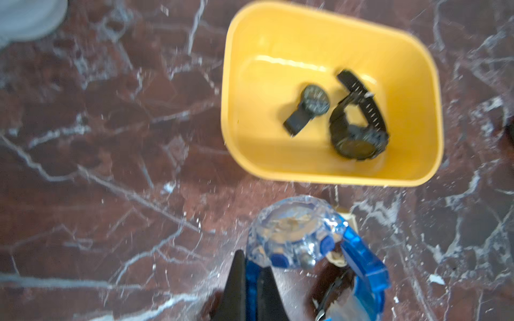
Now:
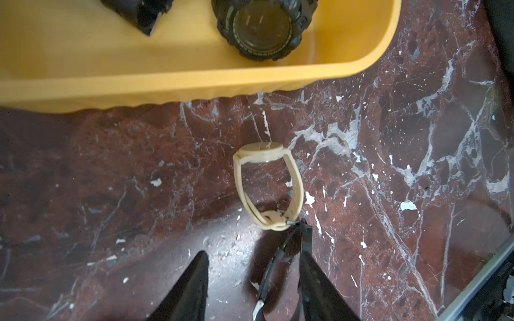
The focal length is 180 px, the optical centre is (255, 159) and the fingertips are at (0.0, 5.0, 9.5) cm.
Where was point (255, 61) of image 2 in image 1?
[343, 158]
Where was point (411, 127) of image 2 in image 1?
[441, 216]
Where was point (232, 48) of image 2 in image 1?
[332, 148]
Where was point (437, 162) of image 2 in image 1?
[465, 249]
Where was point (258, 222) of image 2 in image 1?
[327, 256]
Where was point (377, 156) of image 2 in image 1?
[411, 232]
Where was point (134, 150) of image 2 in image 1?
[265, 195]
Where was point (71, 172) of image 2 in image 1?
[236, 200]
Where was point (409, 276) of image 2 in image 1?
out of view
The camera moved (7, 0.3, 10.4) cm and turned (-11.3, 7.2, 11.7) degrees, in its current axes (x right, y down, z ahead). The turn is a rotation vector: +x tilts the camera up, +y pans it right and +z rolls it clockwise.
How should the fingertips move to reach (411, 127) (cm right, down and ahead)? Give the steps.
In image 1: (441, 216)
Lens distortion: small, but non-square pixels can throw off triangulation
Estimated depth ≈ 20.6 cm
Right of the camera ≈ 17.9 cm
Down from the camera ≈ -3.4 cm
From the fingertips = (right, down, depth) - fingertips = (17.9, -3.4, 20.6) - (0.0, 5.0, 9.5) = (17.9, -8.4, 11.1) cm
Between the fingers? no
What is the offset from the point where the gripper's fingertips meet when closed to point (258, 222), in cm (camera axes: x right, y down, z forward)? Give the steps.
In image 1: (327, 256)
Lens distortion: small
Corrected for the turn = (327, 256) rotated by (11.3, -7.2, -11.7) degrees = (310, 199)
Disparity in x = 310 - 258 = 52 px
Pixels from centre = 310 - 255 = 55 px
Depth = (focal length × move right - pixels from centre × move ahead) / disparity = (180 × 7 - 55 × 10.4) / 52 = (1260 - 572) / 52 = 688 / 52 = 13.2 cm
Right of the camera ≈ 0.2 cm
Down from the camera ≈ 4.3 cm
From the fingertips = (right, down, depth) - fingertips = (0.2, 4.3, 13.2) - (0.0, 5.0, 9.5) = (0.2, -0.7, 3.7) cm
Between the fingers? no
